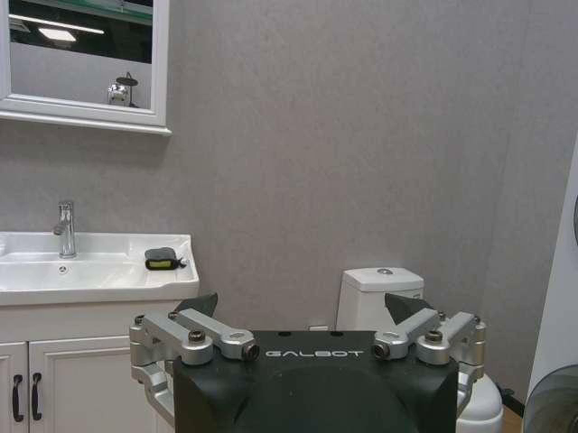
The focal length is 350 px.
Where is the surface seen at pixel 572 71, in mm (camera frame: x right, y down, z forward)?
(1232, -632, 1486)

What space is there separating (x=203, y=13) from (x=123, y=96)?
41.4cm

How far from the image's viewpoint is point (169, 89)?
1242 millimetres

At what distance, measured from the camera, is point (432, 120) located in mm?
1584

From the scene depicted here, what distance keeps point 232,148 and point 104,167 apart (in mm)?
458

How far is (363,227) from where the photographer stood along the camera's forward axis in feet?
5.174

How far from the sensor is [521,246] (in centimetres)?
169.4

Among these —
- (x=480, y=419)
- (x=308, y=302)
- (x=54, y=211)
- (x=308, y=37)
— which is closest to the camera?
(x=480, y=419)

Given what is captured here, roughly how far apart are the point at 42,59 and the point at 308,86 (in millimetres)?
893

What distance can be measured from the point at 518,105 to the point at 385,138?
74.7 centimetres

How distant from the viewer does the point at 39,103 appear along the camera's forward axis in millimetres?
1037

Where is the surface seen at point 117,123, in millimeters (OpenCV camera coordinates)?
(-532, -309, 1120)

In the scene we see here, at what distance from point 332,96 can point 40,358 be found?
129.1cm

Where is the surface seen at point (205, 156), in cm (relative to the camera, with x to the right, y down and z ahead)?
(-29.5, -23.6, 132.2)

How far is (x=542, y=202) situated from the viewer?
1604 mm

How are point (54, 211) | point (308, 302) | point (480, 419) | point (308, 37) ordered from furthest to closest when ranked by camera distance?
1. point (308, 302)
2. point (308, 37)
3. point (54, 211)
4. point (480, 419)

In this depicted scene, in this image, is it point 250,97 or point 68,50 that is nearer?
point 68,50

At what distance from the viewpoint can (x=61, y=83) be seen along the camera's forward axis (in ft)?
3.547

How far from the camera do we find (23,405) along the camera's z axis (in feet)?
2.772

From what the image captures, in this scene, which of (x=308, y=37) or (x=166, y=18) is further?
(x=308, y=37)

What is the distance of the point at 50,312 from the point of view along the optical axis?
82.5cm

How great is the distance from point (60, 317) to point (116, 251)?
43.9cm
